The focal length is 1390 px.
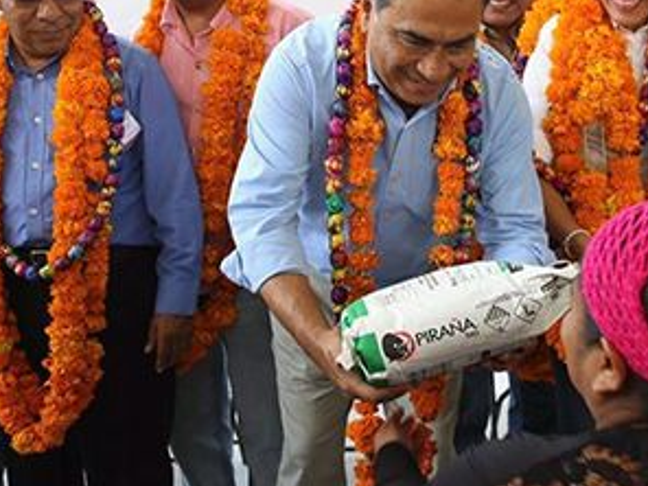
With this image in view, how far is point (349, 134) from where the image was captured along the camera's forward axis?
2691mm

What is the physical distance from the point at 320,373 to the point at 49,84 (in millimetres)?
911

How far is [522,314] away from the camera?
7.02ft

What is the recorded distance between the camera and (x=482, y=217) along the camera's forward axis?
2784 millimetres

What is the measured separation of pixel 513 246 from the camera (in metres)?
2.69

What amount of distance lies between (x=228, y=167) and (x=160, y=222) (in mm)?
282

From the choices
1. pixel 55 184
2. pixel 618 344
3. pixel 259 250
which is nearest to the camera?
pixel 618 344

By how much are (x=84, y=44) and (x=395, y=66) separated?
89cm

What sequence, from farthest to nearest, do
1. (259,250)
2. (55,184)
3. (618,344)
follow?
1. (55,184)
2. (259,250)
3. (618,344)

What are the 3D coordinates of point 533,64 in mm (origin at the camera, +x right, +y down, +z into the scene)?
(486, -416, 3196)

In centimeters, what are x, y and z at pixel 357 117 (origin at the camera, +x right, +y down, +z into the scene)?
(7, -24, 268)

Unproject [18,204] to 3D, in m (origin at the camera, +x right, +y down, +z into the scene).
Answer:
(-0.66, -0.08, 3.06)

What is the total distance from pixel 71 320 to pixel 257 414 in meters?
0.64

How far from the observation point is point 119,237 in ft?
10.2

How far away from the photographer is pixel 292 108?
2.67 meters

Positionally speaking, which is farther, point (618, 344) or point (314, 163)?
point (314, 163)

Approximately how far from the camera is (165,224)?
10.2 feet

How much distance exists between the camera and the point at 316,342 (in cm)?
237

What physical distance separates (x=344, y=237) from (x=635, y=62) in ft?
2.88

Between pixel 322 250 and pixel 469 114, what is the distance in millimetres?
396

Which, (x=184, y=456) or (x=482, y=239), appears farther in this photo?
(x=184, y=456)

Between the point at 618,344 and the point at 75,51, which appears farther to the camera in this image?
the point at 75,51

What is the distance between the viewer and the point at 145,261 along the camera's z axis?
315 centimetres
